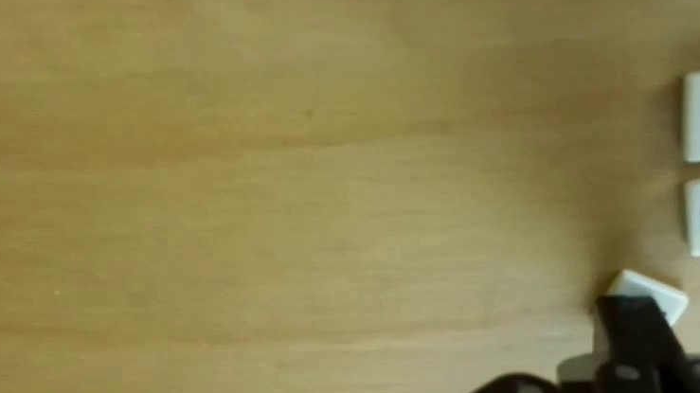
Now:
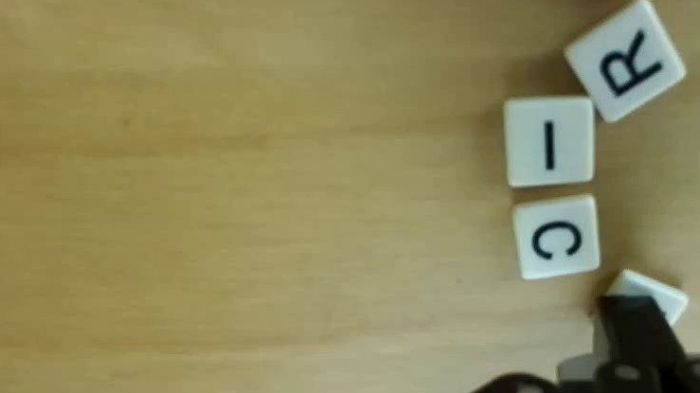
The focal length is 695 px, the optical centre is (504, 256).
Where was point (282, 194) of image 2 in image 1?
[456, 179]
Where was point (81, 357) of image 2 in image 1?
[250, 349]
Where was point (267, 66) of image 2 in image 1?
[452, 51]
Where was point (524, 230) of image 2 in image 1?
[697, 206]
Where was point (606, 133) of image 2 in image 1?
out of view
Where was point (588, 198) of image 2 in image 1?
out of view
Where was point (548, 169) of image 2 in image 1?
out of view
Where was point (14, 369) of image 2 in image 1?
[185, 362]
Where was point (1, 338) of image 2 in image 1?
[175, 332]
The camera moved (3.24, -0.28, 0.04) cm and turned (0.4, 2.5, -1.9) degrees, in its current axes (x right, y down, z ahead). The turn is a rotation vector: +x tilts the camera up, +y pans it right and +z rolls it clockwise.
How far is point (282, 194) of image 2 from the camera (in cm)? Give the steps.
In image 1: (456, 179)
Lens distortion: small
With the camera's turn undone = (456, 179) rotated by (-0.4, -2.5, 1.9) degrees = (428, 182)
Parallax in x = 428 - 282 = 146 px
Pixels from centre = 428 - 504 = -76 px
Depth = (focal length * move right - pixels from centre * move ahead) / parallax = (695 * 3.24 - (-76) * 0.04) / 146 = (2251.8 - (-3.04)) / 146 = 2254.84 / 146 = 15.4 cm
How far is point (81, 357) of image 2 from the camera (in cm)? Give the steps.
In image 1: (250, 349)
Lens distortion: small
With the camera's turn undone = (250, 349) rotated by (-0.4, -2.5, 1.9) degrees = (212, 346)
Parallax in x = 212 - 81 = 131 px
Pixels from centre = 212 - 504 = -292 px
Depth = (focal length * move right - pixels from centre * move ahead) / parallax = (695 * 3.24 - (-292) * 0.04) / 131 = (2251.8 - (-11.68)) / 131 = 2263.48 / 131 = 17.3 cm
